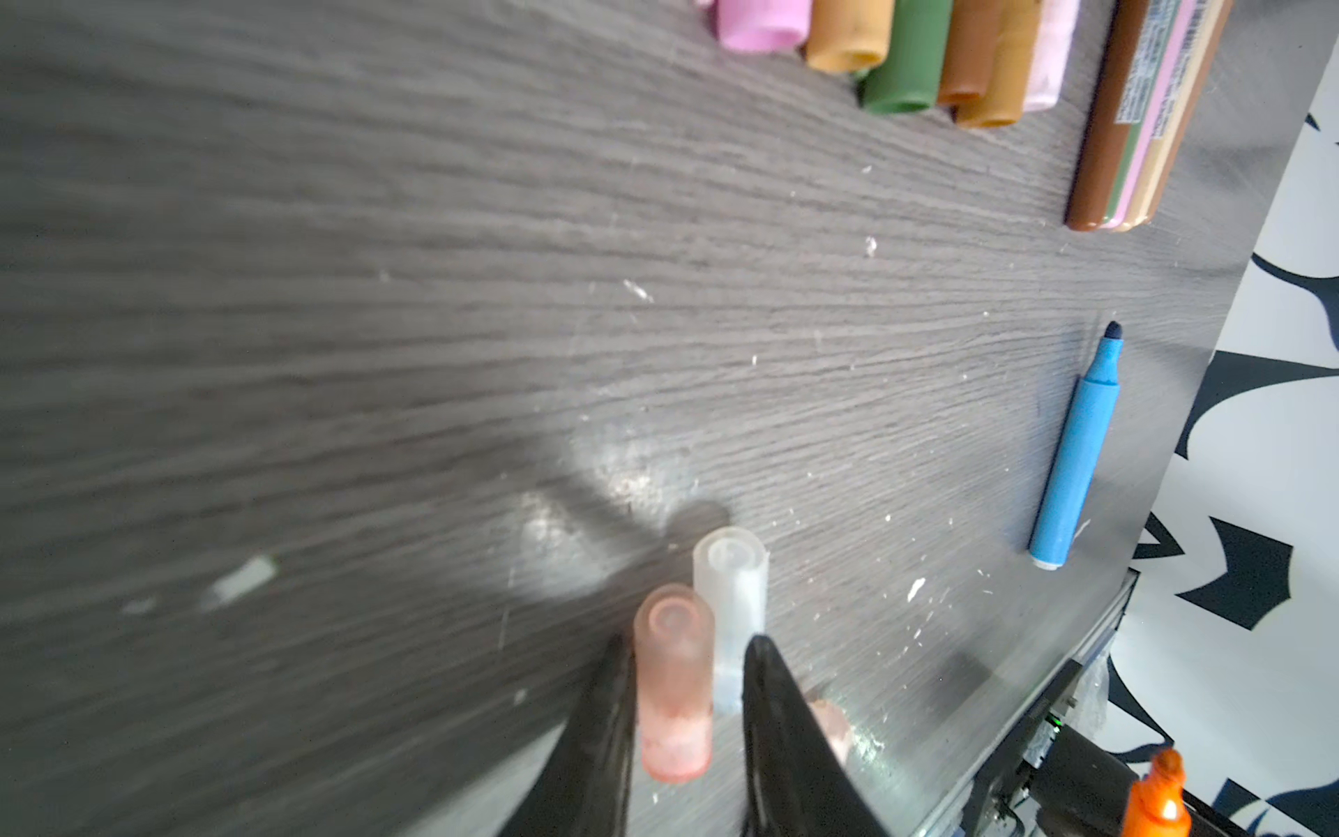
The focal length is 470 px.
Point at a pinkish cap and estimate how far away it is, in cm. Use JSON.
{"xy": [672, 724], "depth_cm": 9.2}
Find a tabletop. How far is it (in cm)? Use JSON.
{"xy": [362, 363], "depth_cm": 5.7}
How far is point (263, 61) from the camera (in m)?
0.046
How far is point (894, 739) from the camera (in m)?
0.214
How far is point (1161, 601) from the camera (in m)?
0.557
